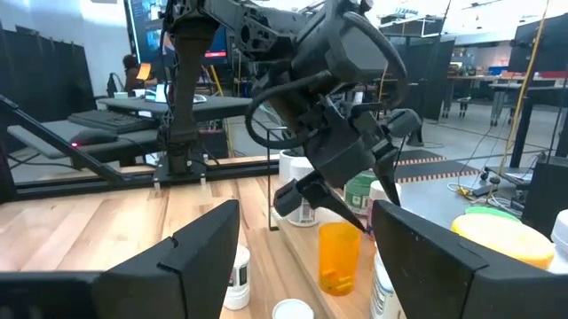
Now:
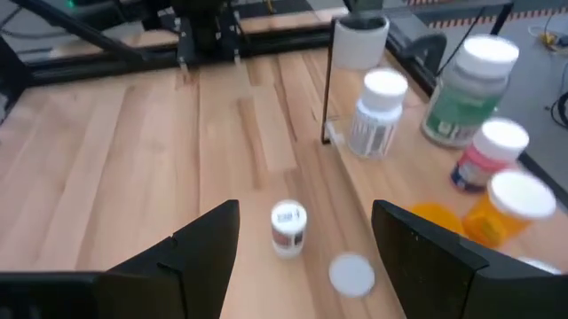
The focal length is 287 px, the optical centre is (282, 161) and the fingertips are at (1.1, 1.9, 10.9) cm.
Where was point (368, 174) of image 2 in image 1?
[306, 239]
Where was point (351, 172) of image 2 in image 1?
[293, 241]
